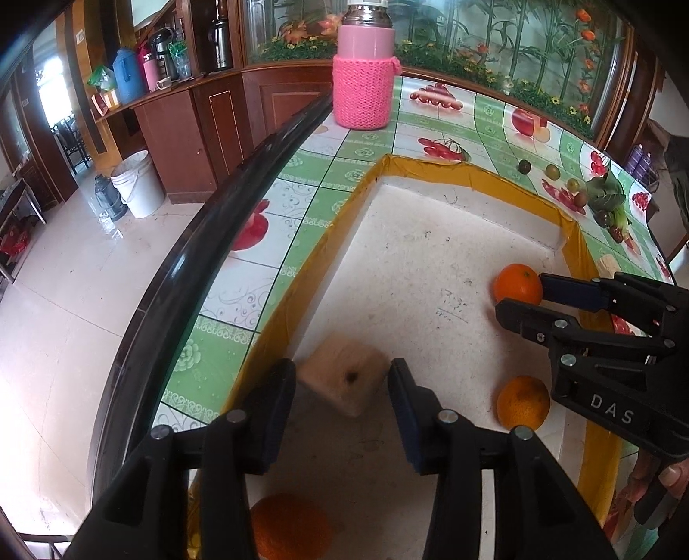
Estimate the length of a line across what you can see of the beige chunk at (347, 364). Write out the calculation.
Real size ≈ 3.3 cm
Edges: (323, 398), (363, 343)
Size in the image = √((363 − 323)² + (398 − 343)²) = 68 px
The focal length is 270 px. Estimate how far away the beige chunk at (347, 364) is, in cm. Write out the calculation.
Depth = focal length × real size ÷ size in the image = 270 × 3.3 ÷ 68 = 13.1 cm
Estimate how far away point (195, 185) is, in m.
1.218
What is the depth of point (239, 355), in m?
0.139
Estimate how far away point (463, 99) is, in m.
0.334
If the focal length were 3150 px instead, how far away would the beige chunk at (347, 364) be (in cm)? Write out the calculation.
Depth = focal length × real size ÷ size in the image = 3150 × 3.3 ÷ 68 = 152.9 cm
